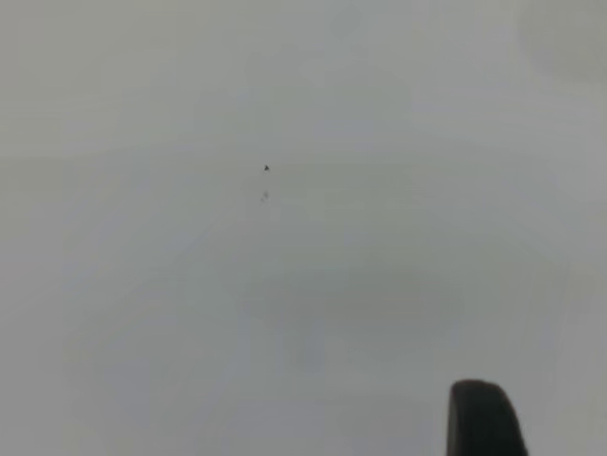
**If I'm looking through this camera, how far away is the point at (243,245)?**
21.0 in, roughly.

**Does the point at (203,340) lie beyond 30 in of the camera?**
no

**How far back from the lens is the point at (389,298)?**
Roughly 20.0 in from the viewpoint.

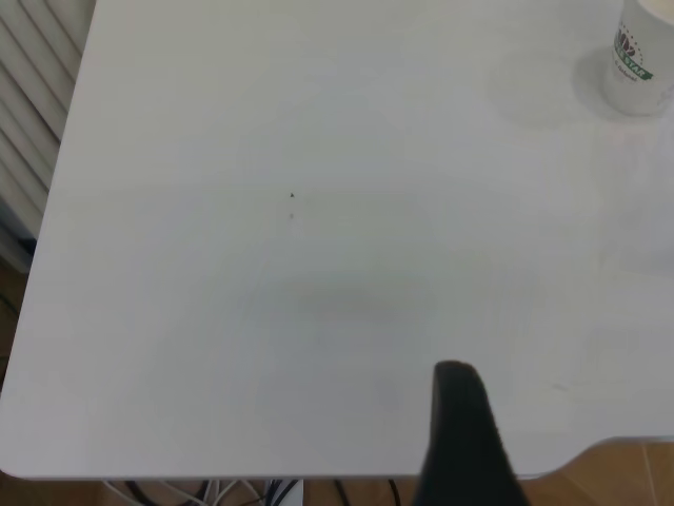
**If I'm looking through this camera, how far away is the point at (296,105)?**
23.7 in, roughly.

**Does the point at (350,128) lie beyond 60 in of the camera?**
no

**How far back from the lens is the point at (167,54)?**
Roughly 25.2 in from the viewpoint.

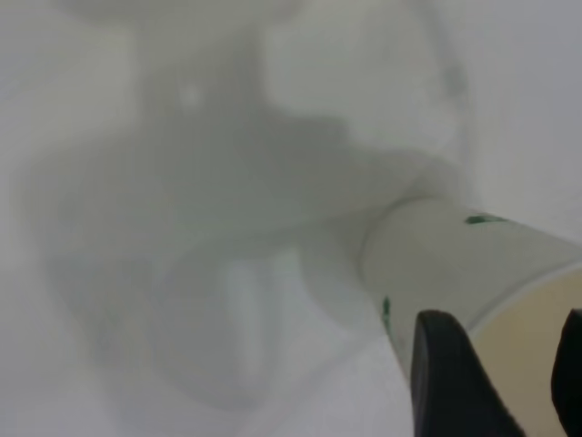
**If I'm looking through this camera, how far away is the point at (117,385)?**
10.8 in, roughly.

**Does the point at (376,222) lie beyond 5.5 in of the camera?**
yes

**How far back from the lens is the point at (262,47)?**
Roughly 9.5 in from the viewpoint.

